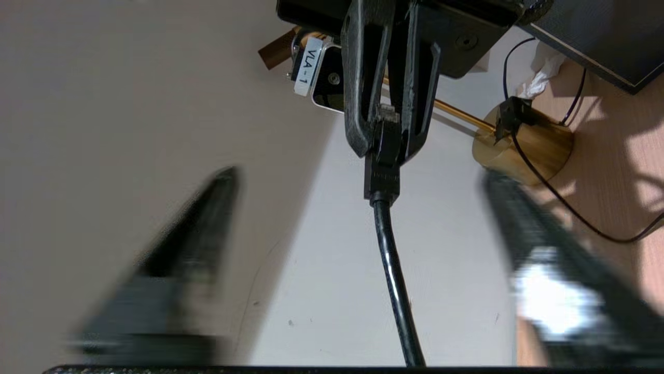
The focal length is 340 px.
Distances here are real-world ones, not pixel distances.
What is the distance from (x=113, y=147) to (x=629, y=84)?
28.58 inches

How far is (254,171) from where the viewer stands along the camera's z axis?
1.603 feet

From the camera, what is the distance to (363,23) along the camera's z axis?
145 millimetres

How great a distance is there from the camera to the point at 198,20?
1.849 ft

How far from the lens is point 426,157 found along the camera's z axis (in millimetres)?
603

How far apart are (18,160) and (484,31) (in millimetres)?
510

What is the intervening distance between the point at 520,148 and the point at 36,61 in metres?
0.708

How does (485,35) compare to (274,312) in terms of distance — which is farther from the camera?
(274,312)

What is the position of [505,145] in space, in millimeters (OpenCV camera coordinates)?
(291, -75, 563)

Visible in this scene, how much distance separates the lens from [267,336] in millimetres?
406

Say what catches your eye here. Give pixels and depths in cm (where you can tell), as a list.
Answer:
- connector [383, 166]: 13.4 cm
- cable [391, 270]

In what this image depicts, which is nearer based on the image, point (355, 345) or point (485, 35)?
point (485, 35)

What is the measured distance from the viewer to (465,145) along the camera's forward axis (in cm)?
64.9

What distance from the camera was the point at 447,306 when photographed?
1.636 ft

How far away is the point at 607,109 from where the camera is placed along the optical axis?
0.524m

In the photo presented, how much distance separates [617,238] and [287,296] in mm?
436

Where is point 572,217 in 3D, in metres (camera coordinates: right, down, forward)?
(0.367, 0.043, 0.509)

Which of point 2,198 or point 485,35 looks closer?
point 485,35
